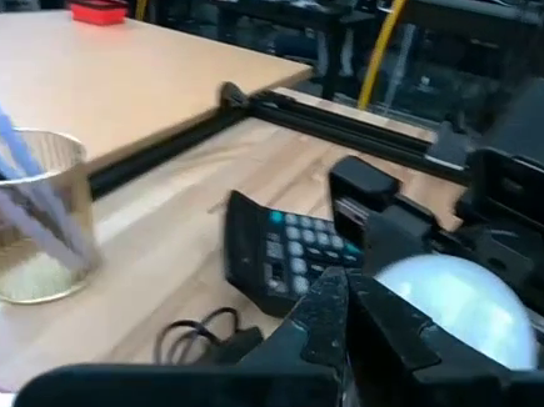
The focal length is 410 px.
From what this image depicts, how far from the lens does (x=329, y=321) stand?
0.233ft

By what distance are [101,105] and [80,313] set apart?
1.373ft

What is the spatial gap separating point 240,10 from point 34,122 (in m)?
2.009

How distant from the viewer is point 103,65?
31.21 inches

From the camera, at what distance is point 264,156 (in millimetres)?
528

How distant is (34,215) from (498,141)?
0.271 meters

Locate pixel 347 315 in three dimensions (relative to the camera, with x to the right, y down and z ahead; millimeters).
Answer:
(15, 23, 81)

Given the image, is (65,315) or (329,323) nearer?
(329,323)

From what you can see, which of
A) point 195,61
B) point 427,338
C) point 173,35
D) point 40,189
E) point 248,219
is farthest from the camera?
point 173,35

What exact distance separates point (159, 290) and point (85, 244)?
0.210 feet

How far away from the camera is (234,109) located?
2.073ft

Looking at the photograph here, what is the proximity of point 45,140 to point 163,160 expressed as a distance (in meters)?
0.187

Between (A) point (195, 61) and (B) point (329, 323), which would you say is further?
(A) point (195, 61)

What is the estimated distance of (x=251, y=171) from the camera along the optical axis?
0.490 m

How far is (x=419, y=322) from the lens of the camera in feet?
0.227

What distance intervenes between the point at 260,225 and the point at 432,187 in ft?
0.900

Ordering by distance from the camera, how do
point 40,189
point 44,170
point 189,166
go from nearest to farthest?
1. point 40,189
2. point 44,170
3. point 189,166

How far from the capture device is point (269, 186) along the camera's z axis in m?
0.463

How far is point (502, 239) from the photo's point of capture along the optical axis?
6.30 inches

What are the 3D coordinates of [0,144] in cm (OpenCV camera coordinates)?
(-18.2, -4.0, 28.1)

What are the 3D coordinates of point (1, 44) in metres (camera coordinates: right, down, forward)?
(-0.528, -0.312, 0.826)

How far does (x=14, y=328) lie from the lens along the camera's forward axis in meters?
0.270
